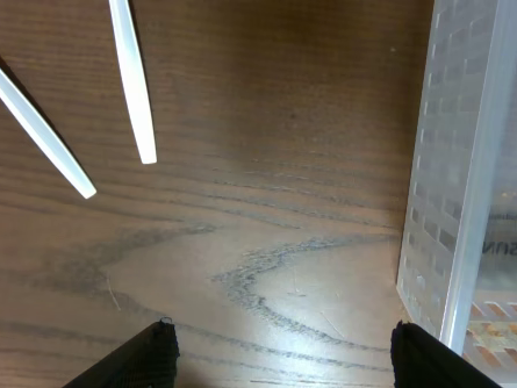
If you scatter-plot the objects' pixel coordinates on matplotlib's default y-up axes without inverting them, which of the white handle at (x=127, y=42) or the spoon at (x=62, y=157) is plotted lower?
the white handle
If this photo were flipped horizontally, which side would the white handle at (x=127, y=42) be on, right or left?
right
